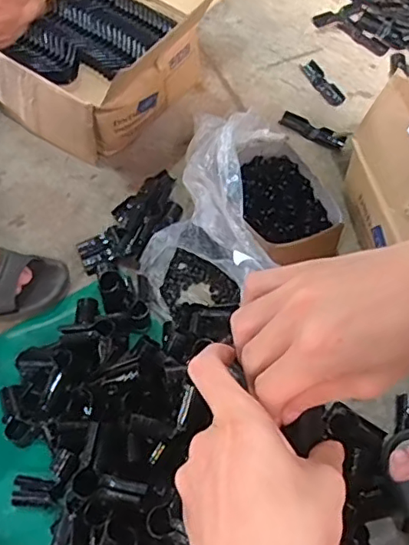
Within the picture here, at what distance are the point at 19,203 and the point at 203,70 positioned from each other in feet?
1.493

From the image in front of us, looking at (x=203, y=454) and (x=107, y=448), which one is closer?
(x=203, y=454)

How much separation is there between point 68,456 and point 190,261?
0.347m

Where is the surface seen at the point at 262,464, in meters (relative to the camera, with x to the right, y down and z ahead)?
(0.030, 0.097, 0.294)

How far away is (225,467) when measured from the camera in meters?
0.300

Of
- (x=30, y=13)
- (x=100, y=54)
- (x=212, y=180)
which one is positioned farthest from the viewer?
(x=100, y=54)

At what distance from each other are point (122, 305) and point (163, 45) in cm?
44.9

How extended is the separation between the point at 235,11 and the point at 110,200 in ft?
1.859

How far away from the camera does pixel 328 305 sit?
306 millimetres

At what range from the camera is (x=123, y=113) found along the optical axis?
97.2cm

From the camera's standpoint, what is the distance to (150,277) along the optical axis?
2.921ft

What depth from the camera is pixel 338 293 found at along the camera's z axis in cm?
31.0

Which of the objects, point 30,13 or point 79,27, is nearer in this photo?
point 30,13

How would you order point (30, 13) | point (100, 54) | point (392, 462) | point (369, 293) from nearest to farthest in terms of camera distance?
1. point (369, 293)
2. point (30, 13)
3. point (392, 462)
4. point (100, 54)

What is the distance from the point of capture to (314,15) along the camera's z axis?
122.3cm

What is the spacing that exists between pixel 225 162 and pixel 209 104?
0.935 ft

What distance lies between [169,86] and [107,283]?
0.411 meters

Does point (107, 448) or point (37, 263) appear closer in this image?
point (107, 448)

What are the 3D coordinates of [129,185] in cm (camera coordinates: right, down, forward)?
(-13.4, -15.5, 101.8)

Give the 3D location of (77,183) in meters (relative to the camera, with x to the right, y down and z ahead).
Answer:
(-0.225, -0.158, 1.013)

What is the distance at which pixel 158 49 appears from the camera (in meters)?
0.960

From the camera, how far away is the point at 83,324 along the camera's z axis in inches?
32.28

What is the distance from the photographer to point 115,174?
1.019 metres
